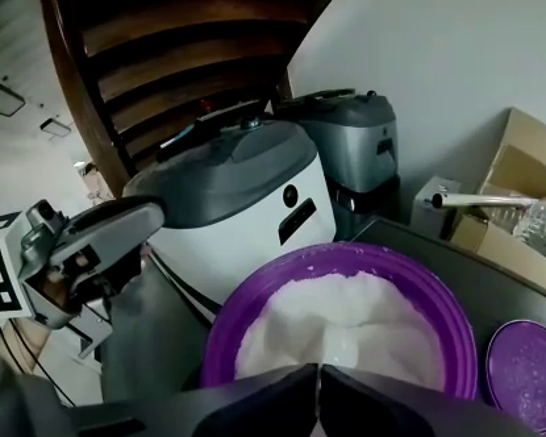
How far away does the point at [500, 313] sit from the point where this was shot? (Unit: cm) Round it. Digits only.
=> 15
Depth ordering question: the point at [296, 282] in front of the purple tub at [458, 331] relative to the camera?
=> No.
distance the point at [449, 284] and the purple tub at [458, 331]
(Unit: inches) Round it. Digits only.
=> 9
